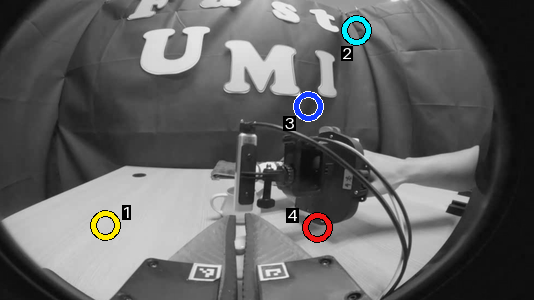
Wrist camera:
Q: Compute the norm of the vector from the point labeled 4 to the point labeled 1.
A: ~16.9 in.
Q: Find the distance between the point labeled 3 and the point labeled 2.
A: ~35.3 in.
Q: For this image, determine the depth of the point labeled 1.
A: ~7.9 in.
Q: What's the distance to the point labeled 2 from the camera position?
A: ~34.7 in.
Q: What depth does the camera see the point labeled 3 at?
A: ~33.7 in.
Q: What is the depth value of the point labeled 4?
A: ~12.5 in.
